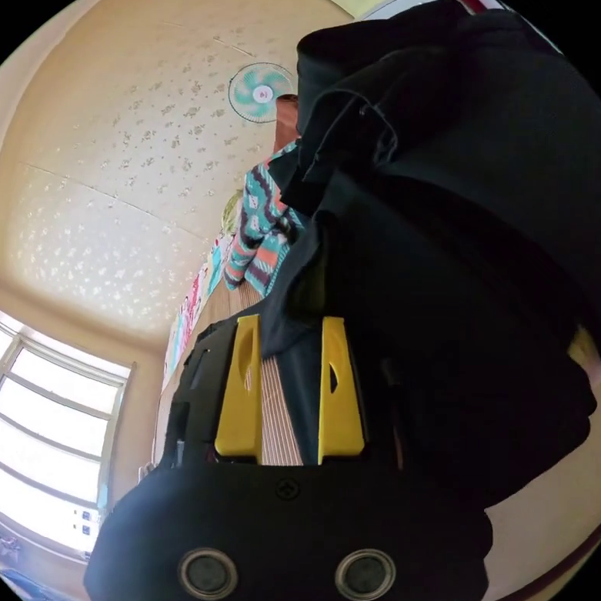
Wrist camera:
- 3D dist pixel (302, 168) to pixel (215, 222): 1.68 meters.
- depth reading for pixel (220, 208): 1.67 meters.
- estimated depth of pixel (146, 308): 1.96 meters.
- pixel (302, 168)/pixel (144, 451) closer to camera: Pixel (302, 168).
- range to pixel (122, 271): 1.66 meters.
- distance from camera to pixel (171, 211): 1.55 meters.
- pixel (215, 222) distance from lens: 1.73 meters.
